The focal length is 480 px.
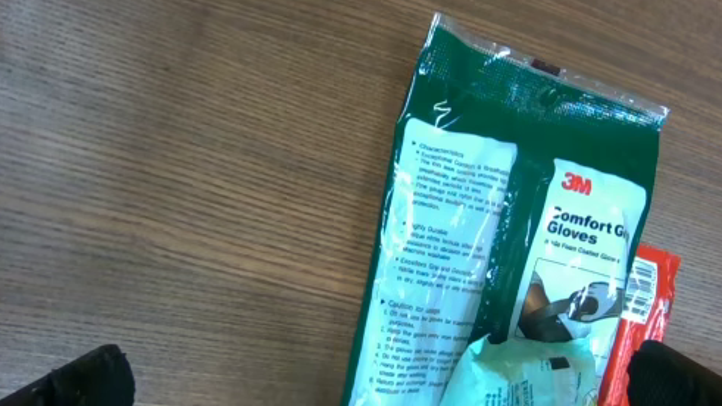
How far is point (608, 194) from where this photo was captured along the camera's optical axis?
0.711 feet

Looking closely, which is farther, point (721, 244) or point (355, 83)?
point (721, 244)

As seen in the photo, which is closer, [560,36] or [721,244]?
[560,36]

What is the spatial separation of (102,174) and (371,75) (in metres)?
0.12

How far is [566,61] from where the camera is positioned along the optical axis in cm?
22.9

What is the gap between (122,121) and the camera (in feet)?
0.61

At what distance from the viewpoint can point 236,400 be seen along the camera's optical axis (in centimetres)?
19.8

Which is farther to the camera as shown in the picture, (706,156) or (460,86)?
(706,156)

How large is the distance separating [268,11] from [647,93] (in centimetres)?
19.3

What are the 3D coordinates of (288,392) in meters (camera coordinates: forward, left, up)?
(0.203, 0.030, -0.080)

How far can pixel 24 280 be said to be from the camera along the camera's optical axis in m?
0.18

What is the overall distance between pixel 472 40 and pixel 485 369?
5.53 inches

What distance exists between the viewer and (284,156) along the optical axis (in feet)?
0.66

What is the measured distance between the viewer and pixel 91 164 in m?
0.18

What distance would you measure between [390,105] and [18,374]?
17.8 centimetres

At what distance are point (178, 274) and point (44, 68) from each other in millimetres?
91

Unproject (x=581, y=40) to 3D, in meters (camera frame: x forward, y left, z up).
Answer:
(0.231, -0.109, 0.081)

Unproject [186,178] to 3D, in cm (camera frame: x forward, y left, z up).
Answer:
(19.3, 6.9, 1.0)

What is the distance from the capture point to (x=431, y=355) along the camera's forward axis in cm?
20.0

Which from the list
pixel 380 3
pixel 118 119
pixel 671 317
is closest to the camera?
pixel 118 119

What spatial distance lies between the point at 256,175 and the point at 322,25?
7.0cm

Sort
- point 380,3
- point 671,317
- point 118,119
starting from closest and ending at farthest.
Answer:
point 118,119 < point 380,3 < point 671,317

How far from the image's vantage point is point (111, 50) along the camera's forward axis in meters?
0.19
